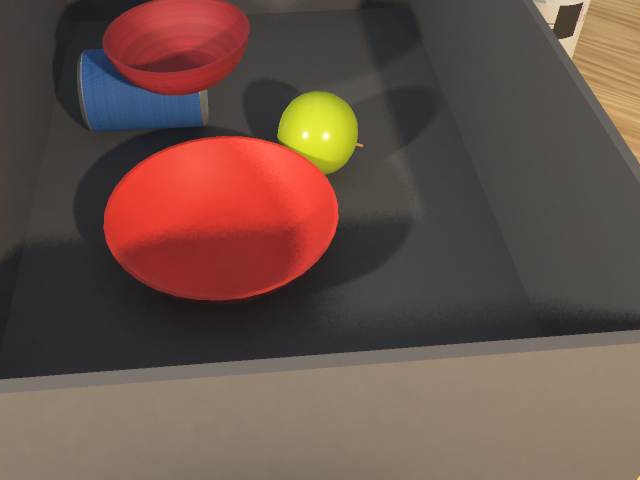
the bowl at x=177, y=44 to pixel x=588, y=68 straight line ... 0.43 m
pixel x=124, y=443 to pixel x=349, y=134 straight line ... 0.34 m
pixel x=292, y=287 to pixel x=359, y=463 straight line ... 0.20 m
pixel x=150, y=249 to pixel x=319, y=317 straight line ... 0.14 m
